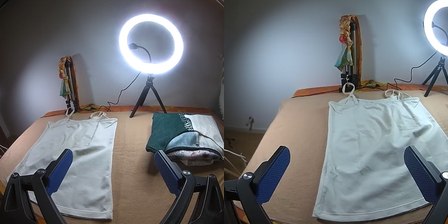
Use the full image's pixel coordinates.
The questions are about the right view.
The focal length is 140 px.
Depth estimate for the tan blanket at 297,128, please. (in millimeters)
The tan blanket at 297,128 sits about 417 mm away.
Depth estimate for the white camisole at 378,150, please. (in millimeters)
The white camisole at 378,150 sits about 292 mm away.
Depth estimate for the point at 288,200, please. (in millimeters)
The point at 288,200 sits about 224 mm away.
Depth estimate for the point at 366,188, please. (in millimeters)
The point at 366,188 sits about 228 mm away.
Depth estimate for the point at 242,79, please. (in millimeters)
The point at 242,79 sits about 683 mm away.
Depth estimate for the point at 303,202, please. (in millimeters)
The point at 303,202 sits about 221 mm away.
